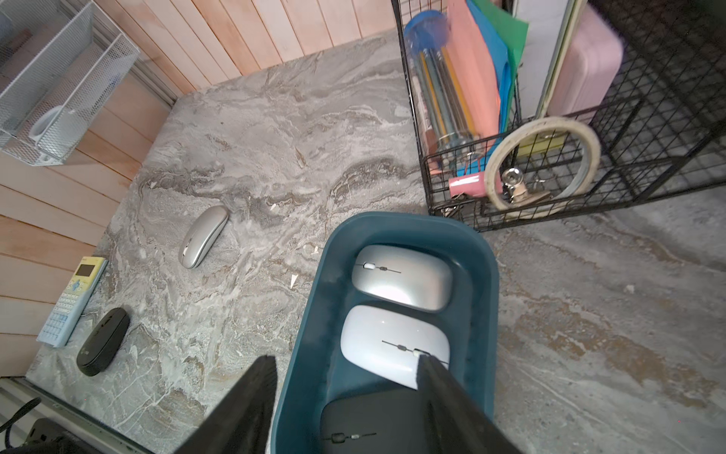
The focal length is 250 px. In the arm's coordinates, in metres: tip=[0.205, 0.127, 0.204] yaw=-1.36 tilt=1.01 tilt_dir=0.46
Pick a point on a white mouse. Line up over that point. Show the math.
White mouse: at (393, 346)
Going straight down, the gripper lands at: (418, 371)
Gap right in the picture ≈ -0.021 m
Gap up in the picture ≈ 0.020 m
Picture right, in the arm's axes = (cos(yaw), sin(yaw)) = (cos(-1.36), sin(-1.36)) = (0.209, -0.978)
Picture up, in the arm's axes = (-sin(yaw), cos(yaw)) = (0.978, 0.209)
Move = gap right × picture right + gap up × picture up = -0.021 × (0.209, -0.978) + 0.020 × (0.978, 0.209) = (0.015, 0.025) m
Target = tip + move = (0.205, 0.127) + (0.015, 0.025) = (0.220, 0.152) m
Length of the move = √(0.015² + 0.025²) = 0.029 m
Lined up before the move (within 0.02 m)? 0.029 ≥ 0.02, so no
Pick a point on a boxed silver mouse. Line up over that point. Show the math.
Boxed silver mouse: at (402, 277)
Going straight down, the gripper lands at: (418, 371)
Gap right in the picture ≈ -0.005 m
Gap up in the picture ≈ 0.082 m
Picture right, in the arm's axes = (cos(yaw), sin(yaw)) = (cos(-1.36), sin(-1.36)) = (0.209, -0.978)
Picture up, in the arm's axes = (-sin(yaw), cos(yaw)) = (0.978, 0.209)
Move = gap right × picture right + gap up × picture up = -0.005 × (0.209, -0.978) + 0.082 × (0.978, 0.209) = (0.079, 0.022) m
Target = tip + move = (0.205, 0.127) + (0.079, 0.022) = (0.284, 0.149) m
Length of the move = √(0.079² + 0.022²) = 0.082 m
Lined up before the move (within 0.02 m)? 0.082 ≥ 0.02, so no
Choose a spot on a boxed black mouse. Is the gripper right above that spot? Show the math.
Boxed black mouse: at (369, 428)
Going straight down, the gripper lands at: (418, 371)
Gap right in the picture ≈ -0.048 m
Gap up in the picture ≈ -0.043 m
Picture right, in the arm's axes = (cos(yaw), sin(yaw)) = (cos(-1.36), sin(-1.36)) = (0.209, -0.978)
Picture up, in the arm's axes = (-sin(yaw), cos(yaw)) = (0.978, 0.209)
Move = gap right × picture right + gap up × picture up = -0.048 × (0.209, -0.978) + (-0.043) × (0.978, 0.209) = (-0.052, 0.038) m
Target = tip + move = (0.205, 0.127) + (-0.052, 0.038) = (0.153, 0.165) m
Length of the move = √((-0.052)² + 0.038²) = 0.064 m
Lined up (within 0.02 m)? 0.064 ≥ 0.02, so no
